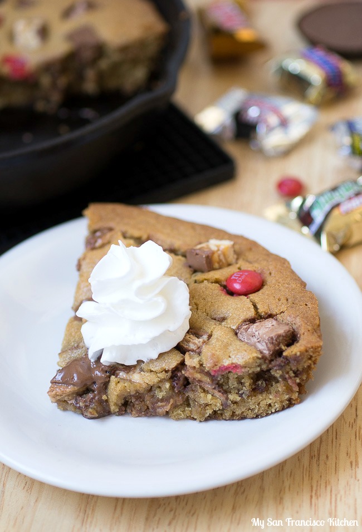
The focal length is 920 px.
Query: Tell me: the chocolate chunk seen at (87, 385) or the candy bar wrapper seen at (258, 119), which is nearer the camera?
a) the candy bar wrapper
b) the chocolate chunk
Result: b)
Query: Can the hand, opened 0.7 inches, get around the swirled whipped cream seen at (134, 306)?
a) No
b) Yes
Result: a)
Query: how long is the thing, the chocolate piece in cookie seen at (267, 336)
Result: 0.7 inches
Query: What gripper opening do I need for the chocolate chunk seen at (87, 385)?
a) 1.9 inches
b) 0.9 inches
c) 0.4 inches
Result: b)
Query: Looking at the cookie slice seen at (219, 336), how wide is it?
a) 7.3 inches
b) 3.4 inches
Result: b)
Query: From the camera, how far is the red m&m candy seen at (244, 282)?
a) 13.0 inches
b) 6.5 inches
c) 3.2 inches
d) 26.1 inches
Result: a)
